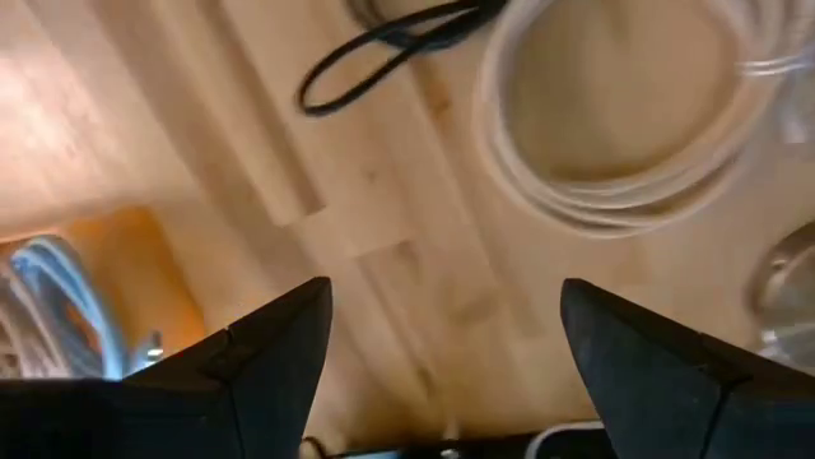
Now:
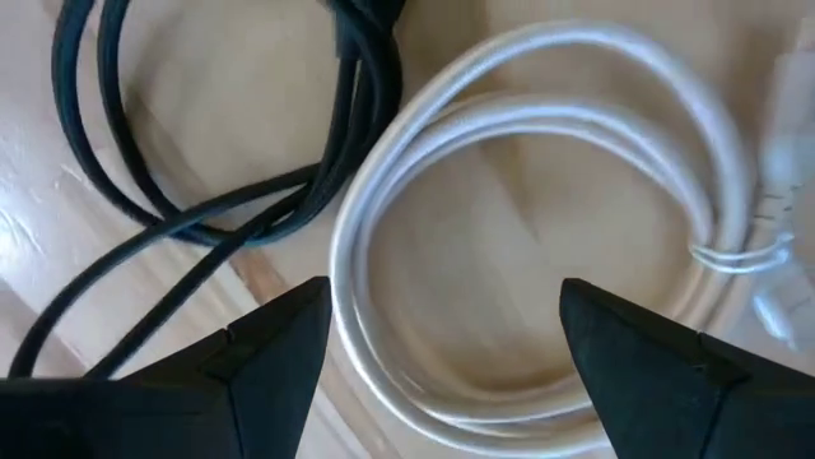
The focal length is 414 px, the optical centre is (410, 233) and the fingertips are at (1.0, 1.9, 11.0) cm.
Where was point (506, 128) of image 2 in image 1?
out of view
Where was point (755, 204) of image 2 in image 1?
[791, 7]
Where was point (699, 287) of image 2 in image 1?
[743, 96]
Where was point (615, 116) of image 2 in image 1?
out of view
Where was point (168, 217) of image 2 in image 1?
[380, 24]
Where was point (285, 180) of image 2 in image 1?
[462, 3]
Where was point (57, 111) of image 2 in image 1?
out of view
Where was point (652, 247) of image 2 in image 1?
[710, 69]
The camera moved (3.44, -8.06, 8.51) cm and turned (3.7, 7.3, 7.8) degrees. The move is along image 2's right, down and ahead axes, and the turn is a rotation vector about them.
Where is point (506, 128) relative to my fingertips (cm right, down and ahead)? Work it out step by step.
Match in image 1: out of view, so can't triangulate
Depth by eye ≈ 11.8 cm
Right of the camera = (x − centre x) × depth / focal length = (506 − 410) × 11.8 / 414 = 2.7 cm
Down from the camera = (y − centre y) × depth / focal length = (128 − 233) × 11.8 / 414 = -3.0 cm
Offset = (right, down, depth) − fingertips = (2.7, -3.0, 11.8) − (1.0, 1.9, 11.0) = (1.7, -4.9, 0.8) cm
Would the fingertips close on that exact spot? no
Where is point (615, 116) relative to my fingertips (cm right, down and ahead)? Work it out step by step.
Match in image 1: out of view, so can't triangulate
Depth by eye ≈ 11.3 cm
Right of the camera = (x − centre x) × depth / focal length = (615 − 410) × 11.3 / 414 = 5.6 cm
Down from the camera = (y − centre y) × depth / focal length = (116 − 233) × 11.3 / 414 = -3.2 cm
Offset = (right, down, depth) − fingertips = (5.6, -3.2, 11.3) − (1.0, 1.9, 11.0) = (4.6, -5.1, 0.3) cm
Would the fingertips close on that exact spot? no
